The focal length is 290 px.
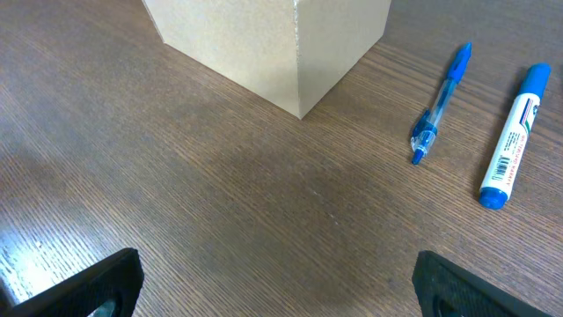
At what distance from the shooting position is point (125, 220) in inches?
8.22

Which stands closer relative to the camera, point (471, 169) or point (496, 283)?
point (496, 283)

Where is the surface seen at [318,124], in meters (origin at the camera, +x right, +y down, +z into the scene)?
(0.033, -0.027, 0.237)

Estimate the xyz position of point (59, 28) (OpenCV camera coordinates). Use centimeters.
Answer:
(-27.8, -16.3, 35.8)

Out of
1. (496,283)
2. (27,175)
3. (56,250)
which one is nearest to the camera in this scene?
(496,283)

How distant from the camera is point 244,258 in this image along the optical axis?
18.6 cm

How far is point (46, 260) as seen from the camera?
0.199 metres

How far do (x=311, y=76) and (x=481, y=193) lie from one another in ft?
0.460

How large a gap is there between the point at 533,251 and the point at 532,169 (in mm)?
60

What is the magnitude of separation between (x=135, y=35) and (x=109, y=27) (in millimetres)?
46

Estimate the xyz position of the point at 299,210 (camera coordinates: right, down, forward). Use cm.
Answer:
(1.4, 3.7, 20.0)

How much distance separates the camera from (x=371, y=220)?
19.1cm

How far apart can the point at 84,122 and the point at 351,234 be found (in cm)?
25.7

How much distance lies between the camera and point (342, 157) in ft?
0.717

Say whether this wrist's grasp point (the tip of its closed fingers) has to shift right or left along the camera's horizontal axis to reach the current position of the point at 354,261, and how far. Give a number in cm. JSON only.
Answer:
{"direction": "right", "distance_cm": 4.8}

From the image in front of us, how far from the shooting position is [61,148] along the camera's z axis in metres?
0.252

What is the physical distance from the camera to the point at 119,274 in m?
0.082

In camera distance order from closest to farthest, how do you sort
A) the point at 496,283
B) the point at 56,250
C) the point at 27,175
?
1. the point at 496,283
2. the point at 56,250
3. the point at 27,175

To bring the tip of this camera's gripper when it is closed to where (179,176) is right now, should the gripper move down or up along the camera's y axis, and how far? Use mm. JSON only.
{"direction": "up", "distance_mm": 20}

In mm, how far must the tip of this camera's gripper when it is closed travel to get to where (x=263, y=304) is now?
93

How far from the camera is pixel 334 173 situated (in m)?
0.211

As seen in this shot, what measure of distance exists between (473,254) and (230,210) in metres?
0.158

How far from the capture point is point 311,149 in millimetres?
225

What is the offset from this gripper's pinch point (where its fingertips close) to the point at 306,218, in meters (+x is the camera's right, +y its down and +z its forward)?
(0.019, 0.007, 0.101)

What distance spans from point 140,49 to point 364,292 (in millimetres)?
324

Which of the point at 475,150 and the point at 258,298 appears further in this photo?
the point at 475,150

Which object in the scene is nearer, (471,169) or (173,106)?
(471,169)
